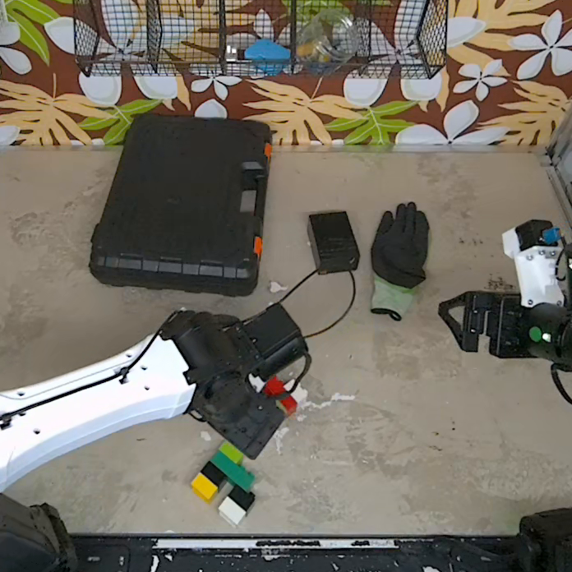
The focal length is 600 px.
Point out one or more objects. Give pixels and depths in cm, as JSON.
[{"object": "black green work glove", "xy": [399, 250], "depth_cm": 105.9}, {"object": "small black battery box", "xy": [335, 251], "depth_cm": 101.3}]
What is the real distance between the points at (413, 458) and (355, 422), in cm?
9.3
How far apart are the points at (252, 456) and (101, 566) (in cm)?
26.3
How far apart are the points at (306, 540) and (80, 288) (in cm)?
52.8
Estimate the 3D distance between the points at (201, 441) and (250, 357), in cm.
33.6
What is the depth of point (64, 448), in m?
0.468
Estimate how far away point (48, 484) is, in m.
0.829
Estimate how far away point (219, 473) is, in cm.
80.5
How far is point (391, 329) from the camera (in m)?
0.978
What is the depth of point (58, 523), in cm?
68.4
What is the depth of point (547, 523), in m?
0.676
